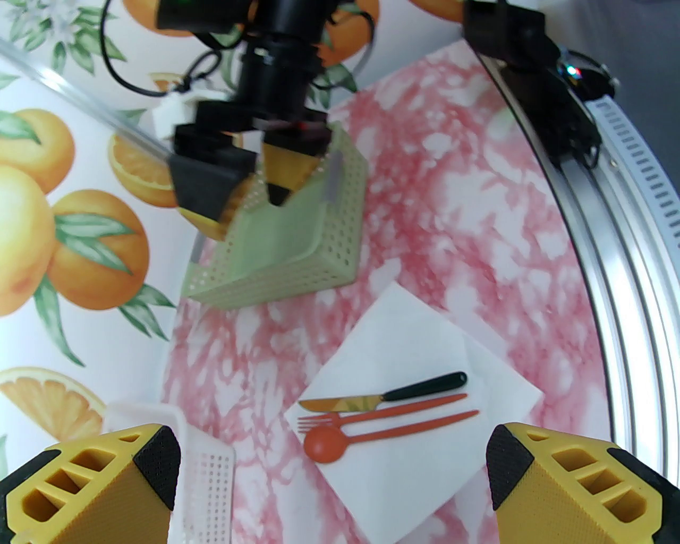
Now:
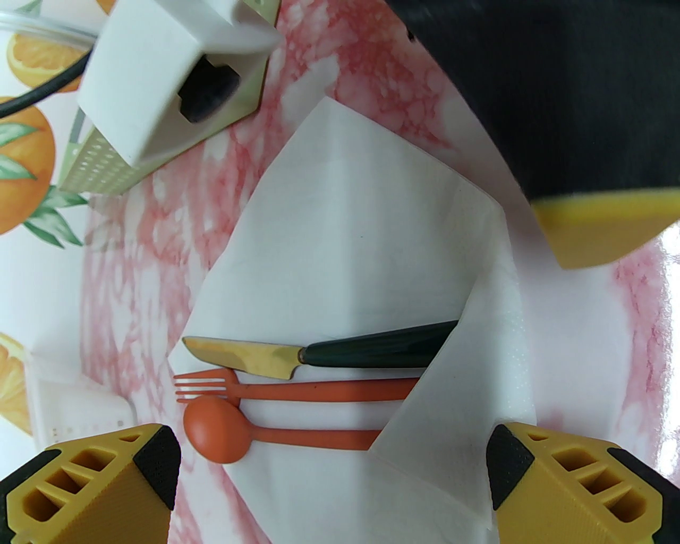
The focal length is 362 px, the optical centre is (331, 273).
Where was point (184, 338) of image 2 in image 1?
[300, 401]
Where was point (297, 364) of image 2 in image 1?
[379, 402]
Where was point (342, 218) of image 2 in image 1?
[402, 340]
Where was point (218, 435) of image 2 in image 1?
[328, 443]
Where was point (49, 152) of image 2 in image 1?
[143, 255]
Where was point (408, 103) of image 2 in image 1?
[432, 290]
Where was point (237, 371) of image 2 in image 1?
[339, 412]
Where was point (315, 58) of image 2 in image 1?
[388, 257]
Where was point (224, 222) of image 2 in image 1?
[334, 339]
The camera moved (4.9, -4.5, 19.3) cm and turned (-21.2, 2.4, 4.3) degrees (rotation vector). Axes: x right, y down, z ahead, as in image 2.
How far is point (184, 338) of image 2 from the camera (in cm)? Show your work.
Same point in image 1: (300, 401)
Lens distortion: too large to triangulate
Depth by eye ≈ 21.8 cm
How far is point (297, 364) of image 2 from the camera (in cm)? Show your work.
Same point in image 1: (379, 402)
Lens distortion: too large to triangulate
Depth by eye ≈ 15.1 cm
